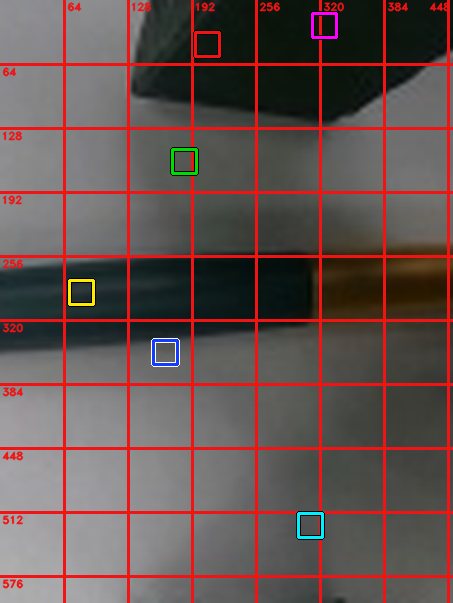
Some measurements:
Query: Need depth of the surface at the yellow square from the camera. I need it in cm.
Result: 10 cm.
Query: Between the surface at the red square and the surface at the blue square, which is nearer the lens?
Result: The surface at the red square.
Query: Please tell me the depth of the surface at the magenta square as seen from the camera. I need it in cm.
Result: 8 cm.
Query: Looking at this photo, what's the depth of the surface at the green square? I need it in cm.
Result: 11 cm.
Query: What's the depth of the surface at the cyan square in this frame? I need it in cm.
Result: 11 cm.
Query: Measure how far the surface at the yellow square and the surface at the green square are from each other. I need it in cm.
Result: 2 cm.
